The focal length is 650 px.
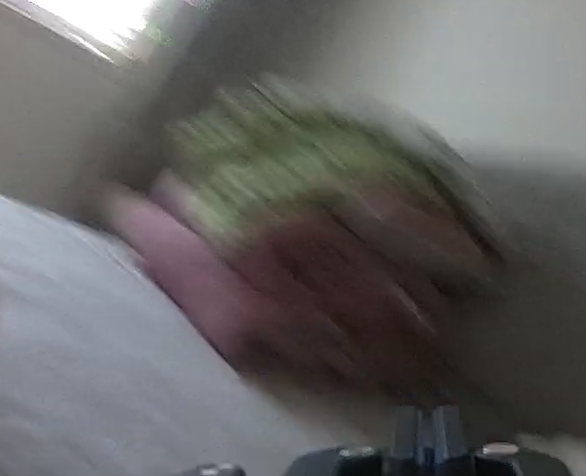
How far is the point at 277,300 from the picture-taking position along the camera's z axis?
1132 millimetres

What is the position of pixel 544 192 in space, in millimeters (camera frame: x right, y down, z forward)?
(579, -111, 1425)

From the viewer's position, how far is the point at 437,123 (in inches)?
75.46

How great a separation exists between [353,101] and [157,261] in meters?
0.564

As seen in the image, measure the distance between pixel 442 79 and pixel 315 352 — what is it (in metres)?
1.149

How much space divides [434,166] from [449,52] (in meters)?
0.887

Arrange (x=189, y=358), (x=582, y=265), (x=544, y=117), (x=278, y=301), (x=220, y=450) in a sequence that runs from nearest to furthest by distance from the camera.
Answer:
(x=220, y=450), (x=189, y=358), (x=278, y=301), (x=582, y=265), (x=544, y=117)

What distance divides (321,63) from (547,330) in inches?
69.02

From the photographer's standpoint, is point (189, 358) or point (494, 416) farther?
point (494, 416)

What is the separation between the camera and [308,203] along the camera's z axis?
1.190 metres

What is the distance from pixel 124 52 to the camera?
8.296ft

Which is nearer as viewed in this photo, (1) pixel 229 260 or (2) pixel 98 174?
(1) pixel 229 260

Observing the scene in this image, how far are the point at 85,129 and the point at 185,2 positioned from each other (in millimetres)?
632

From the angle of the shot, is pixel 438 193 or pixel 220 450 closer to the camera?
pixel 220 450

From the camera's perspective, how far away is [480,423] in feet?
3.931

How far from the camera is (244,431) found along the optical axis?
0.759 metres

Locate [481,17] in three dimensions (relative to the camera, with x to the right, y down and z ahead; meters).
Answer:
(0.581, -0.716, 1.934)

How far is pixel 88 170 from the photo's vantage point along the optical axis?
245.4cm

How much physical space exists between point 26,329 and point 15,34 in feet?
6.335

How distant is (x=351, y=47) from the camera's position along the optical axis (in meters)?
2.510

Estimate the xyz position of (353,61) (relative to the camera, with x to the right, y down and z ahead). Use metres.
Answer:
(0.221, -0.687, 2.461)

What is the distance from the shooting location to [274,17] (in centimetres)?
262.2

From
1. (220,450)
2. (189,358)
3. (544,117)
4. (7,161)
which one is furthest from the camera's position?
(7,161)
